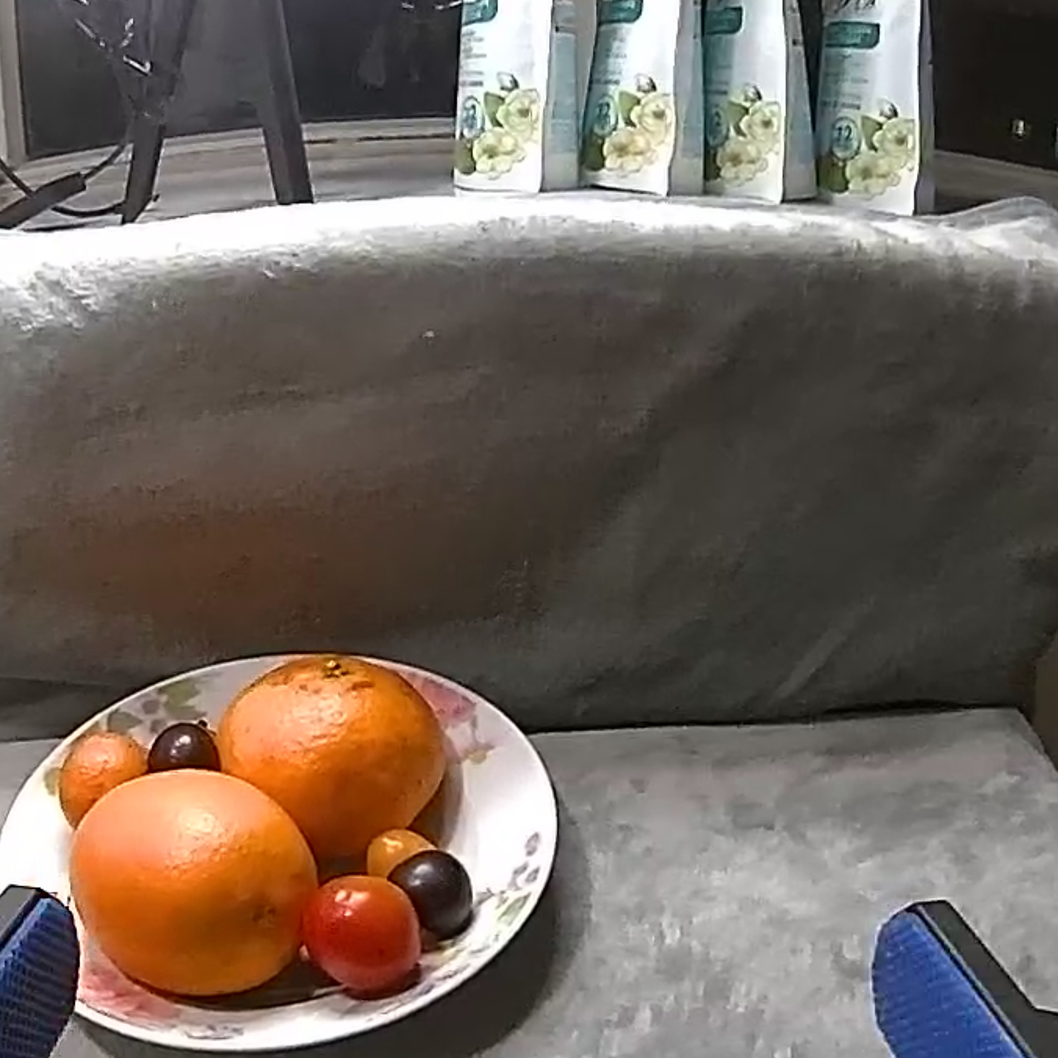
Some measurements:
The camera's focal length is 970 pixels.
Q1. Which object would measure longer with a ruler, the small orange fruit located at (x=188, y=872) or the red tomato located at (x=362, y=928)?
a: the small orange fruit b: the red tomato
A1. a

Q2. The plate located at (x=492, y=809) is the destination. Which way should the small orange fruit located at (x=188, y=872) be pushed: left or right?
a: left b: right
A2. b

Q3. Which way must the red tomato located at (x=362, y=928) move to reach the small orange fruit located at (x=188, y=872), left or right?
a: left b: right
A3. a

